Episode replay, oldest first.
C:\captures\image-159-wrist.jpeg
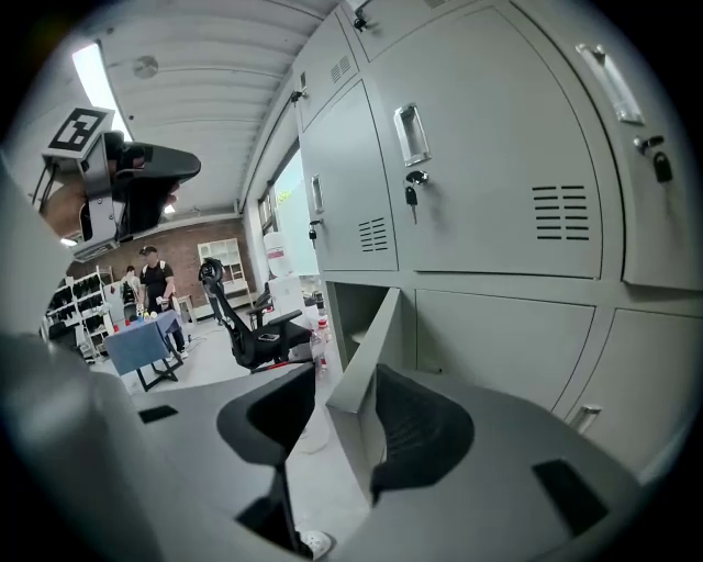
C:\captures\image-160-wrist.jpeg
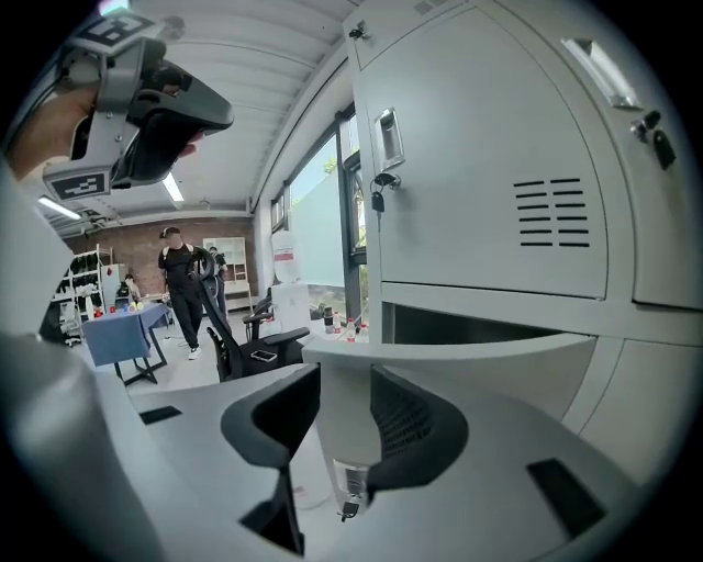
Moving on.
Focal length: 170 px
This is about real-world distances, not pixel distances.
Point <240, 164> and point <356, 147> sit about 2116 mm from each other.
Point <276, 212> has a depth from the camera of 3136 mm.
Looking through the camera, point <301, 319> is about 1410 mm away.
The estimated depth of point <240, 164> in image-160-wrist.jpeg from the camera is 2065 mm.
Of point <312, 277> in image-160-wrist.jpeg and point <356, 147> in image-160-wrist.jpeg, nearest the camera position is point <356, 147> in image-160-wrist.jpeg.
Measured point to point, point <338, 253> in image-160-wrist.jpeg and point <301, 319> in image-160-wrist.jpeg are 743 mm apart.
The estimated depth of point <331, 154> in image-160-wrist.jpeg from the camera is 1551 mm.
